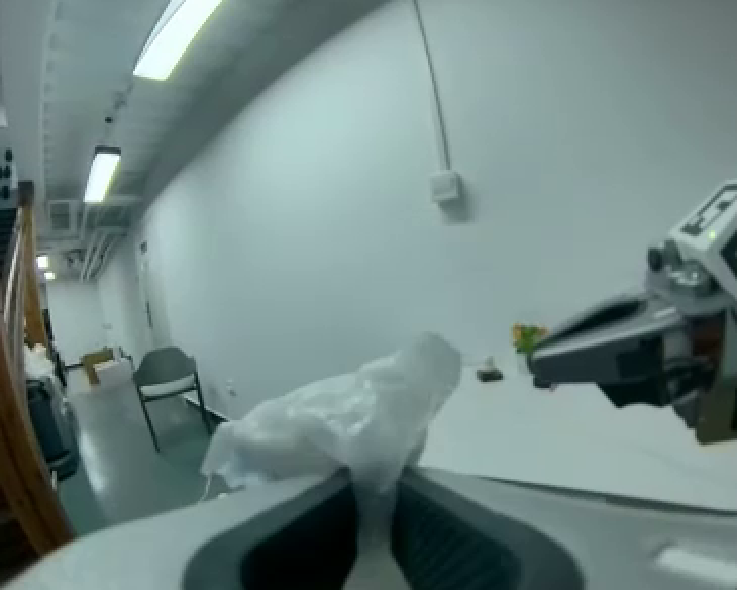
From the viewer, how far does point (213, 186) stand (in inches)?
70.08

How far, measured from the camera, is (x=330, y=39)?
1122 millimetres

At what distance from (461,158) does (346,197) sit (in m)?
0.47

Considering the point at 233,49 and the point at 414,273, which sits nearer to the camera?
the point at 414,273

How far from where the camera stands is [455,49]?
33.00 inches

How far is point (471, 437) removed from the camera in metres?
0.53

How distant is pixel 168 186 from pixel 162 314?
4.046 feet

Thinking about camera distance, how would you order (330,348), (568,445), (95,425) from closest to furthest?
(568,445) < (330,348) < (95,425)

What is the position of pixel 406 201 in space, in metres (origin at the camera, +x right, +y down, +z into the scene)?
(0.131, -0.321, 1.021)

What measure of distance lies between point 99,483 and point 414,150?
2.46 meters

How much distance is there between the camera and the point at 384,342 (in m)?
1.14

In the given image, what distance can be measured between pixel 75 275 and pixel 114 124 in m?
3.48

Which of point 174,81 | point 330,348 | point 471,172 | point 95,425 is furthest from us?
point 95,425

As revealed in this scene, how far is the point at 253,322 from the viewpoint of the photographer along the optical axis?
65.32 inches

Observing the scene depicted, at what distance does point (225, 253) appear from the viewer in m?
1.76

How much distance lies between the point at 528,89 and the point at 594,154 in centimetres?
26.4

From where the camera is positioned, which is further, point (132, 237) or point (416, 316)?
point (132, 237)

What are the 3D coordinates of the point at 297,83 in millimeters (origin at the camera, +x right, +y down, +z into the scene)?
(-319, -991, 1260)

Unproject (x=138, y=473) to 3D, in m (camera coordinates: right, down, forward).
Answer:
(-1.458, 1.115, 1.445)

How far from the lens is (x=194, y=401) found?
2519 mm

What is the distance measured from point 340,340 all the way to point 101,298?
16.353 ft

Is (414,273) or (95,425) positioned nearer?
(414,273)

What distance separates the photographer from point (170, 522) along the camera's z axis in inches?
2.49
